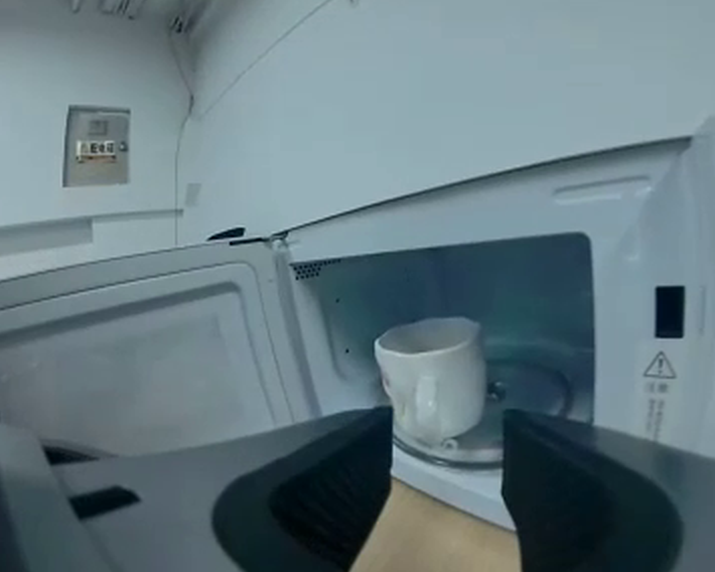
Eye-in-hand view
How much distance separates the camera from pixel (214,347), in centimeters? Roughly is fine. Pixel (214,347) sits about 30 centimeters away.
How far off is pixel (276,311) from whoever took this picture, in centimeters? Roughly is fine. That's 33 centimeters.
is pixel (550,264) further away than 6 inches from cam yes
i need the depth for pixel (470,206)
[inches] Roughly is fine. Pixel (470,206) sits about 6 inches away.
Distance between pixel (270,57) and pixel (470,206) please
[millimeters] That's roughly 1806 millimeters.
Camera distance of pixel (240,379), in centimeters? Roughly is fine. It's 32 centimeters away.
